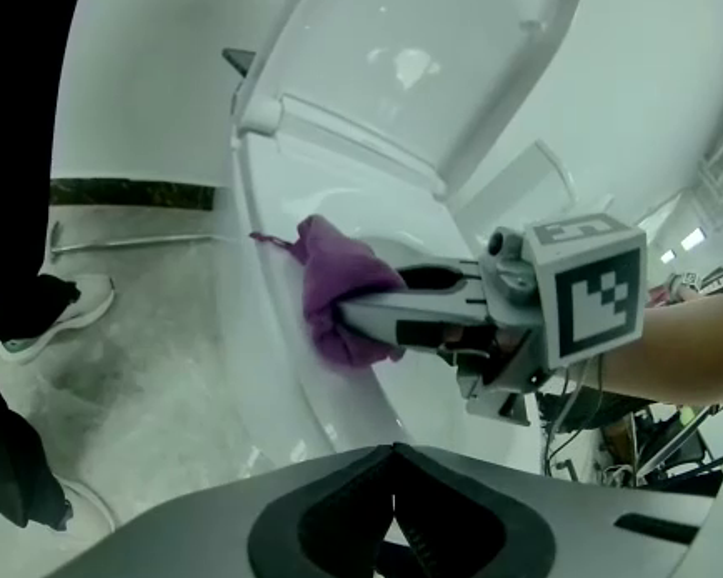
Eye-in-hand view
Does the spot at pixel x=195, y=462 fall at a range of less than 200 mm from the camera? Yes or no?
no

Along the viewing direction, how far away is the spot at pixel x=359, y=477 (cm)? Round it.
about 7 cm

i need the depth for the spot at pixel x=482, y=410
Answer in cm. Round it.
about 17 cm

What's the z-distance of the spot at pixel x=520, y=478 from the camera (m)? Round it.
about 0.06 m

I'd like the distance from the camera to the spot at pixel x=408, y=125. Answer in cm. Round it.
about 39 cm

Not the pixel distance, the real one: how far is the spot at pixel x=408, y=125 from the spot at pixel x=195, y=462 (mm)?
about 757 mm

